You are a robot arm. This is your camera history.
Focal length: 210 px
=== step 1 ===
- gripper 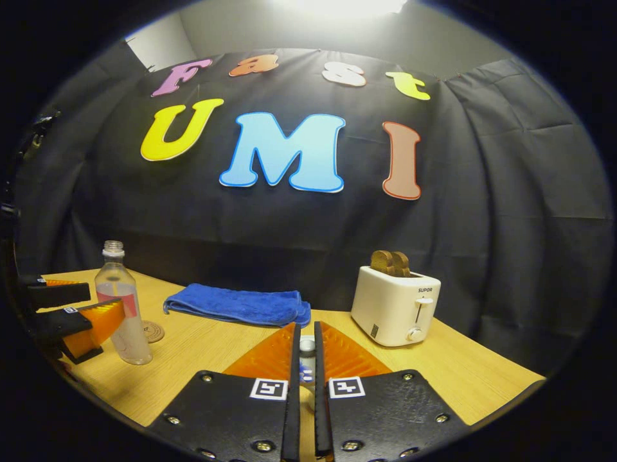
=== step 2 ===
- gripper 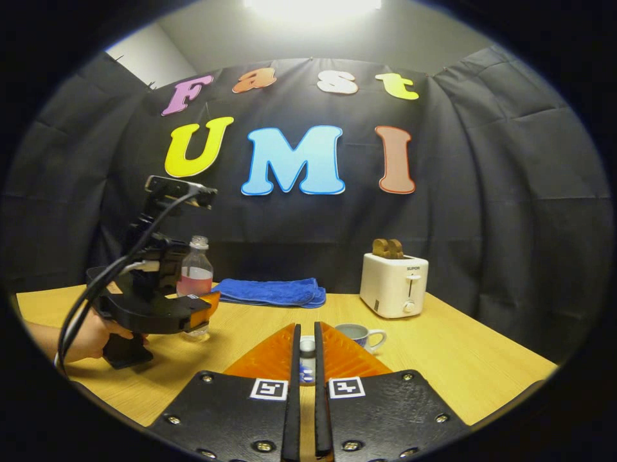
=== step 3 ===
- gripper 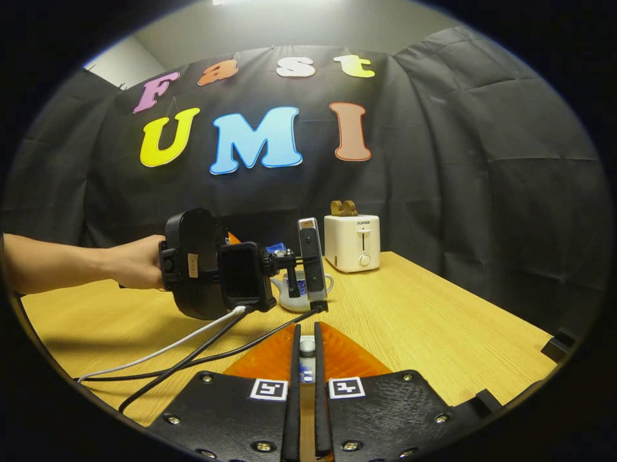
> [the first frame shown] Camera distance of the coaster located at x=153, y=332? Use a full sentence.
Measured from the camera, the coaster located at x=153, y=332 is 0.255 m away.
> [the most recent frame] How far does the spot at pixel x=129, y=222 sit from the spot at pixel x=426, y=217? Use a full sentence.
The distance separating the spot at pixel x=426, y=217 and the spot at pixel x=129, y=222 is roughly 1.261 m.
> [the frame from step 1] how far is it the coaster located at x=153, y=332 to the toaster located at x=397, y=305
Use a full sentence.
The toaster located at x=397, y=305 lies at a distance from the coaster located at x=153, y=332 of about 0.464 m.
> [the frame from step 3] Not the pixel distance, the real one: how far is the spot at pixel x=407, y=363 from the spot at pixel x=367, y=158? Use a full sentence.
A straight line from the spot at pixel x=407, y=363 to the spot at pixel x=367, y=158 would be 0.787 m long.
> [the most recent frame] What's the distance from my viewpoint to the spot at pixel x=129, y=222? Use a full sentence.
The z-distance from the camera to the spot at pixel x=129, y=222 is 0.653 m.
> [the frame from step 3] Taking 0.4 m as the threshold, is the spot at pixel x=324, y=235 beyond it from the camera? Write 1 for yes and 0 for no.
1
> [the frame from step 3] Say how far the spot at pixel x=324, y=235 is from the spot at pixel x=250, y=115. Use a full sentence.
Measured in 3D, the distance from the spot at pixel x=324, y=235 to the spot at pixel x=250, y=115 is 0.631 m.
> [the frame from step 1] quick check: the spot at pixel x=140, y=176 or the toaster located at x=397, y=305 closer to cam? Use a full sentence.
Of the spot at pixel x=140, y=176 and the toaster located at x=397, y=305, the lower depth value goes to the toaster located at x=397, y=305.
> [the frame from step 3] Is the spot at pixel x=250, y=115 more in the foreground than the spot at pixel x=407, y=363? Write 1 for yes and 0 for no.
0
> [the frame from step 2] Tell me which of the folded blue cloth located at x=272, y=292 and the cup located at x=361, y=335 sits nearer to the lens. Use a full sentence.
The folded blue cloth located at x=272, y=292 and the cup located at x=361, y=335 differ in depth, and the closer of them is the cup.
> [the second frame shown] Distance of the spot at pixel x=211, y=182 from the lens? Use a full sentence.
The camera sees the spot at pixel x=211, y=182 at a depth of 0.669 m.
